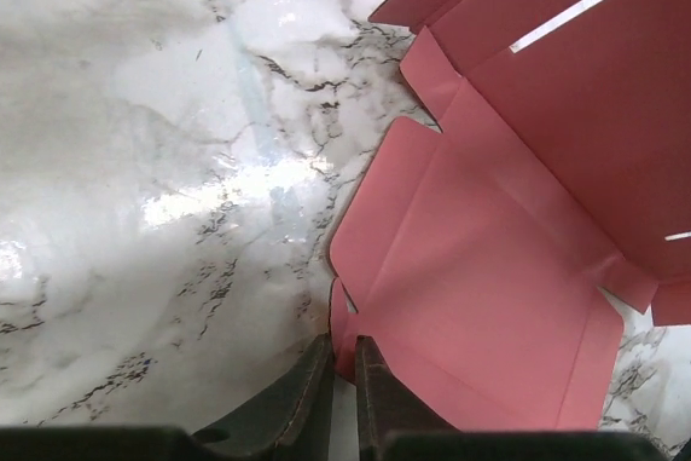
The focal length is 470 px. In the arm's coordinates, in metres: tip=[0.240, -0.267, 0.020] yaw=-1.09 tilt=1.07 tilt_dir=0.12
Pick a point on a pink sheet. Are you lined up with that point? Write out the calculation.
Pink sheet: pixel (591, 144)
Going straight down, the gripper lands at: (333, 348)
Offset right in the image ≈ 0.102 m
Offset up in the image ≈ 0.080 m
Image right, in the arm's axes = (cos(yaw), sin(yaw)) = (cos(-1.09), sin(-1.09)) = (0.462, -0.887)
Image up, in the arm's axes = (-sin(yaw), cos(yaw)) = (0.887, 0.462)
Move = offset right × image right + offset up × image up = 0.102 × (0.462, -0.887) + 0.080 × (0.887, 0.462) = (0.118, -0.054) m
New position = tip + move = (0.240, -0.267) + (0.118, -0.054) = (0.358, -0.321) m
Length of the move = √(0.118² + (-0.054)²) = 0.130 m
Lined up (within 0.02 m)? 0.130 ≥ 0.02, so no
